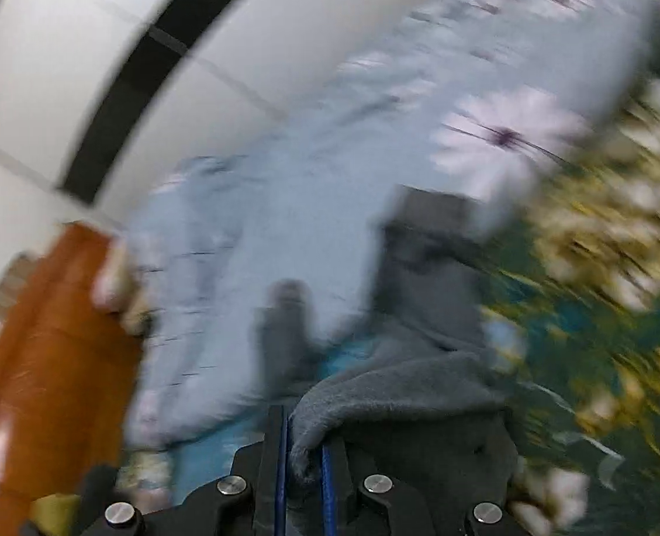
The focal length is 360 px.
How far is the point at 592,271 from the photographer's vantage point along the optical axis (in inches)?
11.21

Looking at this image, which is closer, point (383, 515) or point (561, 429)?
point (383, 515)

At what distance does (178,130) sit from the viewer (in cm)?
130.8

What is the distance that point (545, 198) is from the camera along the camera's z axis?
36.8 cm

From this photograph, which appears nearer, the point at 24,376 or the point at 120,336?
the point at 24,376

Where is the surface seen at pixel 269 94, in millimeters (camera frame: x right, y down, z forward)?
(-212, -661, 1243)

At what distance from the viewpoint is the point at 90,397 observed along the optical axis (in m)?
0.97

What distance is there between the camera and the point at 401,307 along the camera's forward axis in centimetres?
45.7

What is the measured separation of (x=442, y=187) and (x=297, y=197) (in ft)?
1.37

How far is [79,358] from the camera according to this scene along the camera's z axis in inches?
40.09

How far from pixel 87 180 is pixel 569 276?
1.83 m

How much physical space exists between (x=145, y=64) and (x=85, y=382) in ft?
3.94

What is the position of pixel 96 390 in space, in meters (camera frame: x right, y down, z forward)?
(-0.795, 0.396, 0.994)

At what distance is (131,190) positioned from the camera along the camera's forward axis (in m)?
1.48

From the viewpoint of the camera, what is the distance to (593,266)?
28.6 centimetres

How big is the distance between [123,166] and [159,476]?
130.3 cm

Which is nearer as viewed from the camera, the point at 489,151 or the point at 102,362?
the point at 489,151

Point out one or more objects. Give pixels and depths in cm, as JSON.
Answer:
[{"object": "wooden headboard", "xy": [29, 388], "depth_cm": 85.4}]
